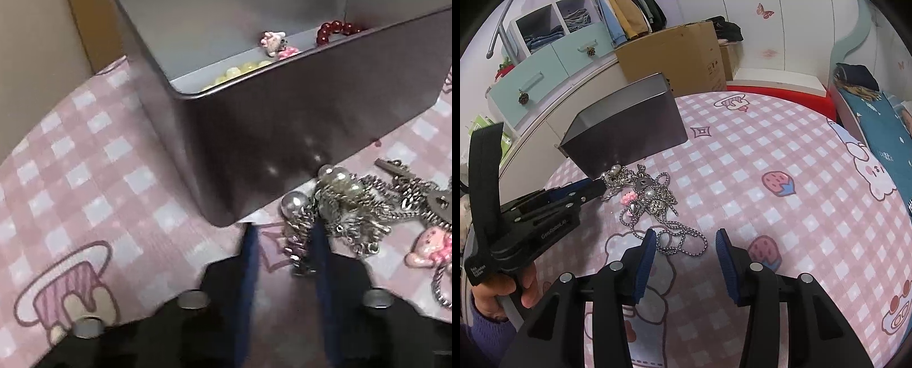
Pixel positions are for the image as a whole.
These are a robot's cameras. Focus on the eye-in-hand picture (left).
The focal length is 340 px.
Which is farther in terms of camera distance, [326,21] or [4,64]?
[4,64]

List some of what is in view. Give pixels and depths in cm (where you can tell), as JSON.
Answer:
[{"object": "silver chain link", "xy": [297, 251]}, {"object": "grey metal tin", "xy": [316, 121], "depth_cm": 11.4}, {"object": "tin we see red beads", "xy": [338, 28]}, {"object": "pink charm", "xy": [433, 245], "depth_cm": 11.5}, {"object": "small pink-and-white charm", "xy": [275, 43], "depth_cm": 18.6}, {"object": "pink checked tablecloth", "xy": [77, 181], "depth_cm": 15.6}]

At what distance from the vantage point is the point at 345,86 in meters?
0.106

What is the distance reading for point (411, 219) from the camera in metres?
0.128

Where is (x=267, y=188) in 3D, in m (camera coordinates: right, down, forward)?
(0.016, 0.002, 0.130)

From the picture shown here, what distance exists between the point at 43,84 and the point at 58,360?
848 millimetres

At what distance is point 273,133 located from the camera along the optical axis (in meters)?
0.106

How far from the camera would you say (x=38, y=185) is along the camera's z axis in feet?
0.517

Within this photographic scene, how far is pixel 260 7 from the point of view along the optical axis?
0.575 feet

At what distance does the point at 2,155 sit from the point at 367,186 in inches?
29.22

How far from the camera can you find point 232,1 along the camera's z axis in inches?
6.43

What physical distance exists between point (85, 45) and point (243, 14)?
2.794 ft

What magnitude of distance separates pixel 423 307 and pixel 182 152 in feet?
0.341

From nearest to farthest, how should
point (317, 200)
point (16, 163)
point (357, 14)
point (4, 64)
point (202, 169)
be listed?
point (202, 169) → point (317, 200) → point (16, 163) → point (357, 14) → point (4, 64)

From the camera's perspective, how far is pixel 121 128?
172mm

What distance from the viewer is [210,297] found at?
0.084m

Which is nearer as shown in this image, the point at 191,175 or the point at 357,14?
the point at 191,175

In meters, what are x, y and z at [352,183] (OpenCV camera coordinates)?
(0.053, 0.000, 0.139)
